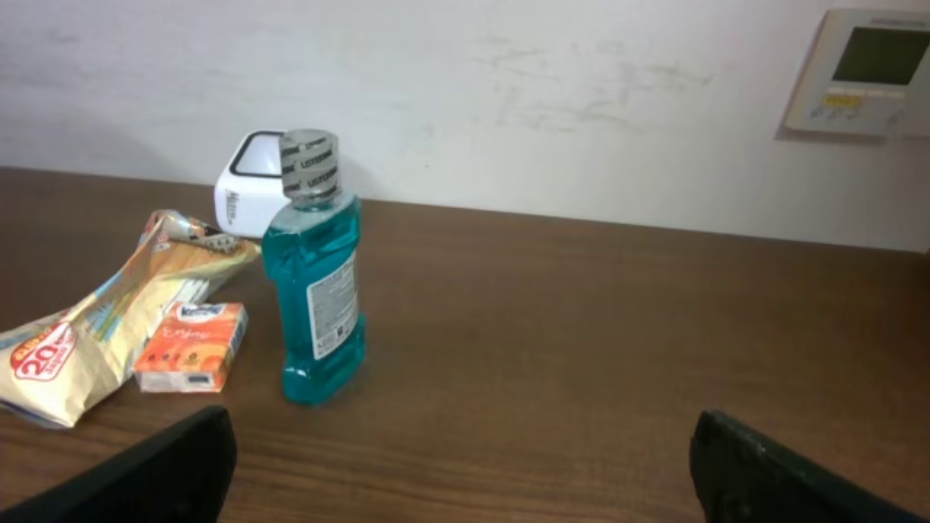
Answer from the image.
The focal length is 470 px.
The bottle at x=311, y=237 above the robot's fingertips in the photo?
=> Yes
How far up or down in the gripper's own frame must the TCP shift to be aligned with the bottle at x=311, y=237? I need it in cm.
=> 2.6 centimetres down
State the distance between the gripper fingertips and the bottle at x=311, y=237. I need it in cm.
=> About 19.2 centimetres
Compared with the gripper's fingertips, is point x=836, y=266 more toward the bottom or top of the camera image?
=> Top
